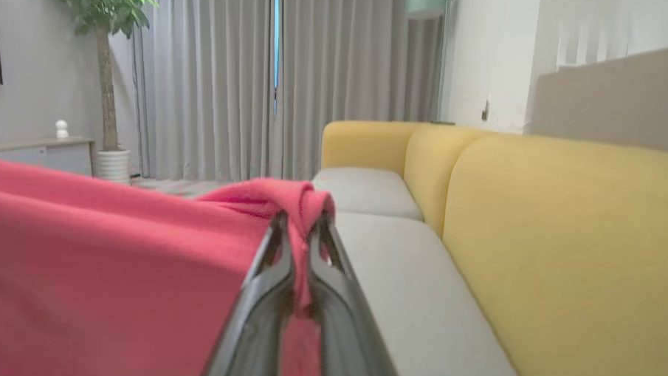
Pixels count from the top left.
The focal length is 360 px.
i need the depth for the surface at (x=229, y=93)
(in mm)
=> The estimated depth of the surface at (x=229, y=93) from the camera is 3441 millimetres.
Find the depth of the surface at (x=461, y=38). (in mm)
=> In camera coordinates, the surface at (x=461, y=38) has a depth of 2582 millimetres.
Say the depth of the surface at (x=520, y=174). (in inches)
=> In camera coordinates, the surface at (x=520, y=174) has a depth of 30.8 inches.
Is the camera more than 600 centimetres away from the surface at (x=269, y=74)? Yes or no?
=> No.
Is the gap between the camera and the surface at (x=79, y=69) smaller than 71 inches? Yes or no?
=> No.
